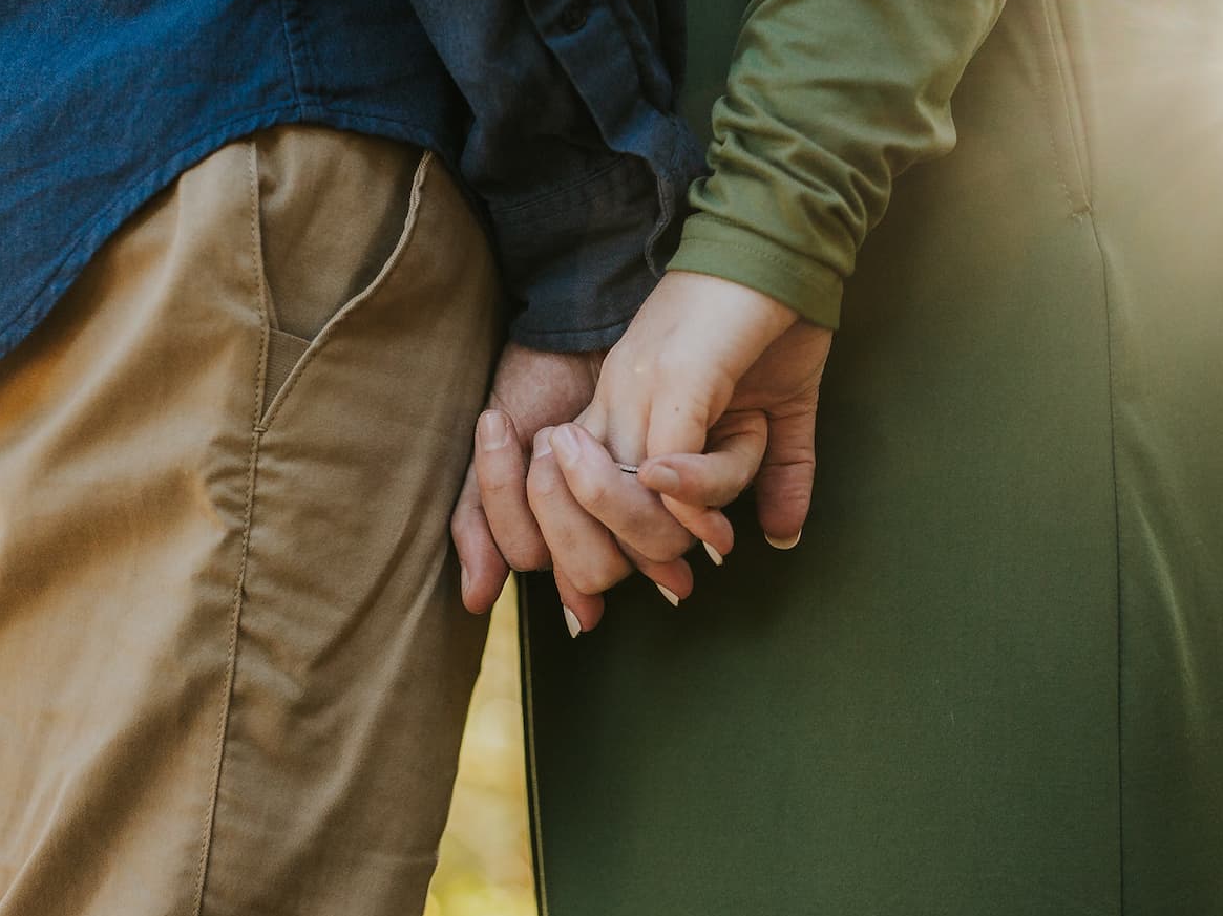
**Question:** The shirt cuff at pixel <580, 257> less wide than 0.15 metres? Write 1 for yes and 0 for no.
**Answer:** 1

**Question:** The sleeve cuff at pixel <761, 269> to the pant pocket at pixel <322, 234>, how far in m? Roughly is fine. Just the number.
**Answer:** 0.20

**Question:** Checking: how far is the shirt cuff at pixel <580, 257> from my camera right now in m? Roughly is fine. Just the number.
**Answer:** 0.82

